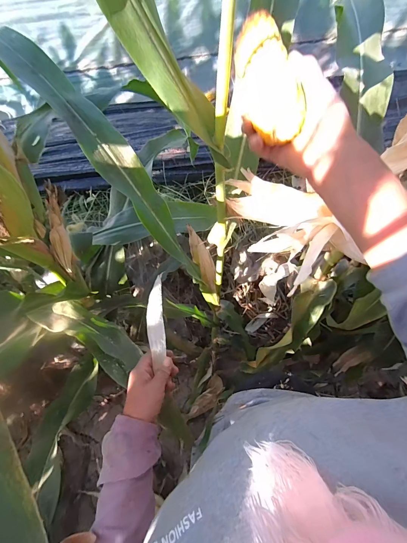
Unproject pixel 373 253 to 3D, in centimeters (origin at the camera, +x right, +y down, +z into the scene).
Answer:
(18.7, -2.0, 28.9)

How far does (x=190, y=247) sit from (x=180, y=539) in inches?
20.24

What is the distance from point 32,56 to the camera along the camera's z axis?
1.503 feet

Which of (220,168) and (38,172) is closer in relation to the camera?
(220,168)

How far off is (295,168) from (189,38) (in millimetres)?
1952

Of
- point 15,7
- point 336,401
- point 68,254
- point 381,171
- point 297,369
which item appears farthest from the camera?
point 15,7

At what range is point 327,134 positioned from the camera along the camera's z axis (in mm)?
252

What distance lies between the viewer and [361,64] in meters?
0.530

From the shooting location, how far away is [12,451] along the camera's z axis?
140mm

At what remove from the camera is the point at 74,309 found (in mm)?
540

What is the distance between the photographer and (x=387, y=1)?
5.352 feet

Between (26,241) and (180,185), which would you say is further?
(180,185)

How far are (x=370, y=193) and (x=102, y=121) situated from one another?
0.445 meters

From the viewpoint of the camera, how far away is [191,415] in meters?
1.175

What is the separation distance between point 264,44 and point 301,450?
0.404 meters

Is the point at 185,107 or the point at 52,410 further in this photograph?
the point at 52,410

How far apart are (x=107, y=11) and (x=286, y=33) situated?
0.271 metres

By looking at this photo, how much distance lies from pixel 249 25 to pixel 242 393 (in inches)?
22.28

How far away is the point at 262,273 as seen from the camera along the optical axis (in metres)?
1.146

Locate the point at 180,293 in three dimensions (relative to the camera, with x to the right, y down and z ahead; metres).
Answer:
(-0.110, 0.104, 1.263)

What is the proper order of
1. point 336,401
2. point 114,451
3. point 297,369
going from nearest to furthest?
point 336,401 → point 114,451 → point 297,369

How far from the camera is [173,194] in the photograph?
0.972m

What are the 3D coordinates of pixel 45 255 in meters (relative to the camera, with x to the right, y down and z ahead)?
(-0.258, -0.026, 0.430)
